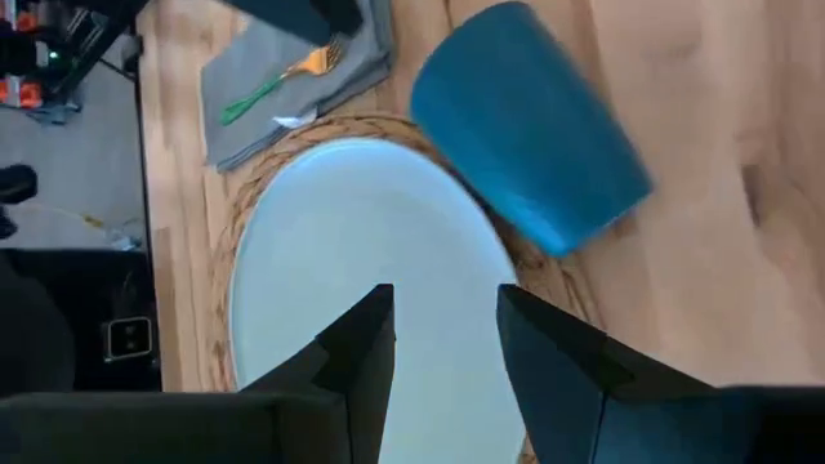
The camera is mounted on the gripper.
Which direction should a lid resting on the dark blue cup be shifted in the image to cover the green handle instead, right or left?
Left.
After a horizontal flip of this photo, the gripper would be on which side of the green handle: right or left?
Left.
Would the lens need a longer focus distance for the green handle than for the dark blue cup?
Yes.
